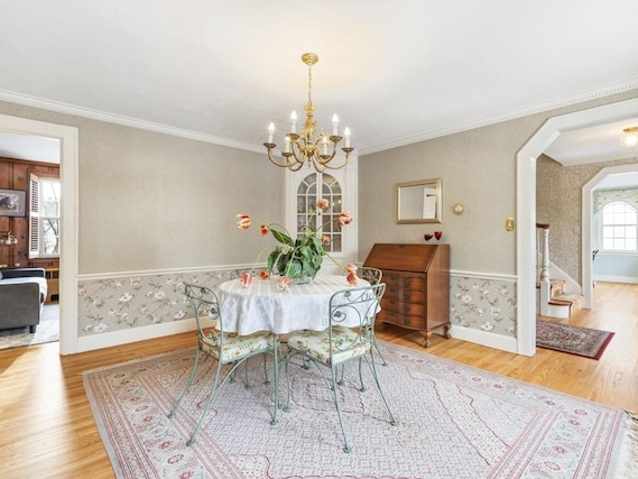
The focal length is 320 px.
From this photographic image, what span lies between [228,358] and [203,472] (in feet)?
1.89

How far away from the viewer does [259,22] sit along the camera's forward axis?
1.88m

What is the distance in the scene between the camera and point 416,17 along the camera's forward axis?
1.78m

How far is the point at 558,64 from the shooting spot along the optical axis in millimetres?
2246

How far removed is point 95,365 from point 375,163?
3.82 m

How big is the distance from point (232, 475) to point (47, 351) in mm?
2854

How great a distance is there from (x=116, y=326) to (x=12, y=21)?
271 centimetres

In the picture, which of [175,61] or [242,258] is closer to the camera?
[175,61]

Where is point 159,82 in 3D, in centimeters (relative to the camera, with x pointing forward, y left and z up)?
(266, 127, 126)

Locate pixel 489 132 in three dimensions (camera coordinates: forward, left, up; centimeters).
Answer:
(330, -179, 111)

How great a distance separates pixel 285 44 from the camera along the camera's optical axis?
2.08 m

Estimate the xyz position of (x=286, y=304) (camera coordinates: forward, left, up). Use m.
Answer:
(2.00, 0.19, -0.40)

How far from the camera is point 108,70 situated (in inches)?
97.7

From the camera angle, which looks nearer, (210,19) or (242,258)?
(210,19)

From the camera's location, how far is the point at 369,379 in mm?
2587

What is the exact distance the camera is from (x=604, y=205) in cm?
802

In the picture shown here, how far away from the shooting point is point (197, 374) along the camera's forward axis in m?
2.71

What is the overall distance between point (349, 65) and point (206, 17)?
0.97 m

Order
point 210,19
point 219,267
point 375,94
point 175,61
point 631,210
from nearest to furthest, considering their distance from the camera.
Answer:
point 210,19 < point 175,61 < point 375,94 < point 219,267 < point 631,210

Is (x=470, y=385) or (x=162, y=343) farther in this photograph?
(x=162, y=343)

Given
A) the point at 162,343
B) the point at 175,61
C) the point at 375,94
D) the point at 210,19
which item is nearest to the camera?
the point at 210,19

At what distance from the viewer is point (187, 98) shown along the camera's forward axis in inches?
116

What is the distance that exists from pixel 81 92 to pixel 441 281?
3.84 m
